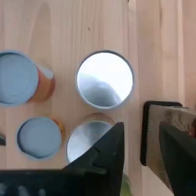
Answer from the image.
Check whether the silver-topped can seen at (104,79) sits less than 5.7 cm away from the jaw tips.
Nope.
